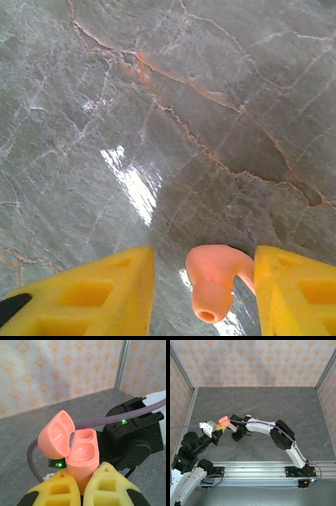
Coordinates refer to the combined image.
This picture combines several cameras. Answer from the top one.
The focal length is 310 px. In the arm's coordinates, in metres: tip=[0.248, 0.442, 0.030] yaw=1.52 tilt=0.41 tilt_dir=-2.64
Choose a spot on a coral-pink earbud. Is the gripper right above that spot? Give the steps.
Coral-pink earbud: pixel (214, 277)
Where the gripper would land: (205, 257)
Gap right in the image ≈ 0.003 m
Gap up in the image ≈ -0.005 m
Image right, in the arm's axes = (cos(yaw), sin(yaw)) = (cos(1.52), sin(1.52)) = (0.051, 0.999)
Image up, in the arm's axes = (-sin(yaw), cos(yaw)) = (-0.999, 0.051)
Move = gap right · image right + gap up · image up = 0.003 · (0.051, 0.999) + (-0.005) · (-0.999, 0.051) = (0.005, 0.003) m
New position = tip + move = (0.248, 0.442) + (0.005, 0.003) = (0.253, 0.445) m
Distance to move = √(0.005² + 0.003²) = 0.006 m
Lined up (within 0.02 m)? 0.006 < 0.02, so yes
